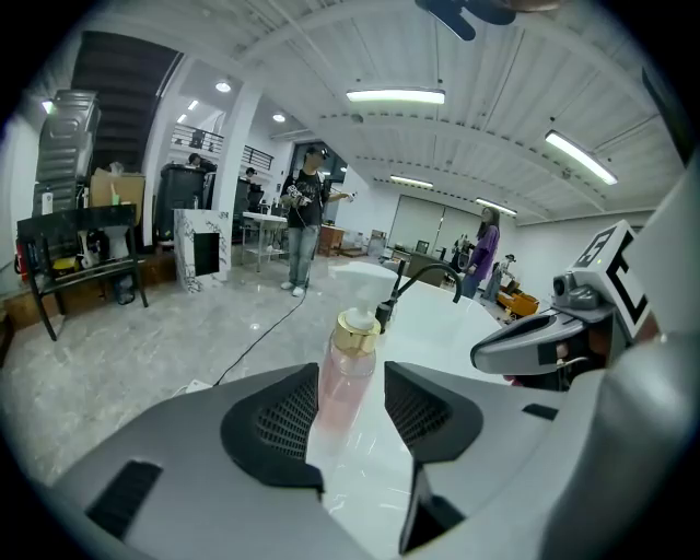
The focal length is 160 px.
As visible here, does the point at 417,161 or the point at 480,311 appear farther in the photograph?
the point at 417,161

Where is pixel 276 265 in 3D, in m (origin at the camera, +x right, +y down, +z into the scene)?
(-1.241, -0.293, 2.642)

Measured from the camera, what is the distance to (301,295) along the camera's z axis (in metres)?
1.858

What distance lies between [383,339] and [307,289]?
1.707 m

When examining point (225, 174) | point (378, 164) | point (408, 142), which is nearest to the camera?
point (225, 174)

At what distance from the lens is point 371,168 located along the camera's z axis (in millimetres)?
4211

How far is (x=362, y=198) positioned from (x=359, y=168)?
3.077 feet

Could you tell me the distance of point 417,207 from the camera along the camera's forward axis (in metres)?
4.656

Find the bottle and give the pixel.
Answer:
[356, 330]

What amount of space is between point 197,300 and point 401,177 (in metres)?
4.940

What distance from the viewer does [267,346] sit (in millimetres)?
1034

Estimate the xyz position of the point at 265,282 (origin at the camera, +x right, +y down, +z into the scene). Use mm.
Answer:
(-1049, 1, 1921)

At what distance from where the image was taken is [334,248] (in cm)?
454.6

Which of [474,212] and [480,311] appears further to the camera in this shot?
[474,212]

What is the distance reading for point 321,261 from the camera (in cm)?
351.8

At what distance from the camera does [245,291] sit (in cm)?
161.4

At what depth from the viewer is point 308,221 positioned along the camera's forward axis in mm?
1649

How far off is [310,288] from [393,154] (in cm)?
362.6
